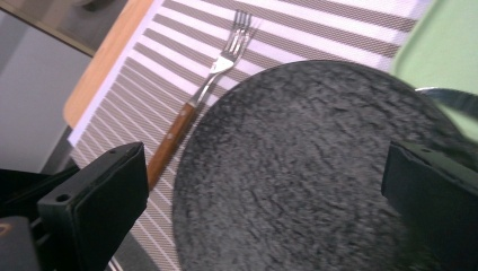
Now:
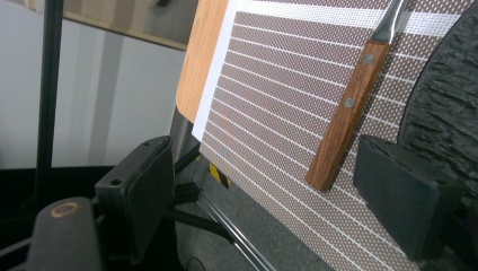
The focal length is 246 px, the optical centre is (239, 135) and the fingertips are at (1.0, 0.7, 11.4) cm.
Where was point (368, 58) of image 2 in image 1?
[183, 112]
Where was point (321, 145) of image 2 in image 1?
[150, 159]
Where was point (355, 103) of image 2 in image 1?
[172, 137]
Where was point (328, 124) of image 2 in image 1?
[157, 147]
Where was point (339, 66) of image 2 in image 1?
[173, 111]
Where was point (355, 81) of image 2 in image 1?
[174, 124]
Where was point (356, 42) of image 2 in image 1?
[183, 100]
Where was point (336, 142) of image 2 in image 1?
[159, 159]
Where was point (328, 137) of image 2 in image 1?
[155, 155]
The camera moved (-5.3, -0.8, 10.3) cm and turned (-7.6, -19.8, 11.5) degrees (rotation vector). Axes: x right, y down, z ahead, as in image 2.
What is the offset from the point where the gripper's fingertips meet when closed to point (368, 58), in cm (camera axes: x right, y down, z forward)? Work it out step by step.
Match in image 1: (183, 112)
Lens distortion: small
Without the rotation = (183, 112) rotated by (7.6, 19.8, -11.5) degrees = (262, 82)
Parallax in x = 262 - 368 = -106 px
Pixels from centre = 262 - 239 = 23 px
Depth = (focal length × move right - pixels from centre × move ahead) / parallax = (246 × (-5.3) - 23 × 10.3) / (-106) = (-1303.8 - 236.9) / (-106) = -1540.7 / (-106) = 14.5 cm
Right of the camera = (x - centre x) × depth / focal length = (368 - 239) × 14.5 / 246 = 7.6 cm
Down from the camera = (y - centre y) × depth / focal length = (58 - 135) × 14.5 / 246 = -4.5 cm
From the fingertips = (right, down, depth) - fingertips = (7.6, -4.5, 14.5) - (1.0, 0.7, 11.4) = (6.6, -5.2, 3.1) cm
If I closed now, would that point be between the fingertips? no
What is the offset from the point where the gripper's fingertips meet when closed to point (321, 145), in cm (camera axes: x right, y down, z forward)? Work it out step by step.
Match in image 1: (150, 159)
Lens distortion: small
Without the rotation = (150, 159) rotated by (7.6, 19.8, -11.5) degrees = (241, 134)
Parallax in x = 241 - 321 = -80 px
Pixels from centre = 241 - 239 = 2 px
Depth = (focal length × move right - pixels from centre × move ahead) / parallax = (246 × (-5.3) - 2 × 10.3) / (-80) = (-1303.8 - 20.6) / (-80) = -1324.4 / (-80) = 16.6 cm
Right of the camera = (x - centre x) × depth / focal length = (321 - 239) × 16.6 / 246 = 5.5 cm
Down from the camera = (y - centre y) × depth / focal length = (145 - 135) × 16.6 / 246 = 0.7 cm
From the fingertips = (right, down, depth) - fingertips = (5.5, 0.7, 16.6) - (1.0, 0.7, 11.4) = (4.5, 0.0, 5.2) cm
If I closed now, would that point be between the fingertips? no
